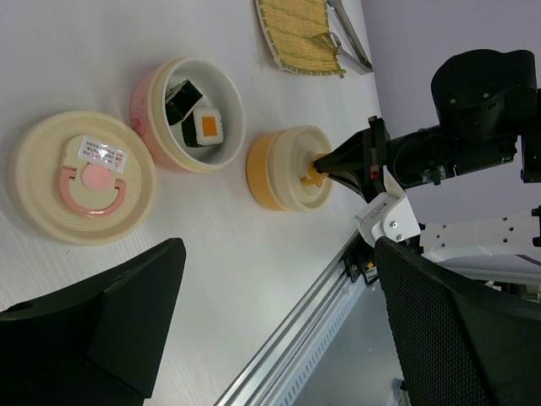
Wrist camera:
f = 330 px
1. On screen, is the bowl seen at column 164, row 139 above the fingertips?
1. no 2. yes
2
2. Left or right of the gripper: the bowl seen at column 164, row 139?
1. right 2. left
2
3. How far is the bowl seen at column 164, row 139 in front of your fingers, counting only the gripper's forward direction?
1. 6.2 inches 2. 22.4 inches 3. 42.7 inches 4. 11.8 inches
1
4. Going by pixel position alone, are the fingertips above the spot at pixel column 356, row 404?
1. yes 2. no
1
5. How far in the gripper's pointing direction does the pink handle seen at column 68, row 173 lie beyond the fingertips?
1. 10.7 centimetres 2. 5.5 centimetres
1
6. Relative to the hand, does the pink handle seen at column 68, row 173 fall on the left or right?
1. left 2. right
1
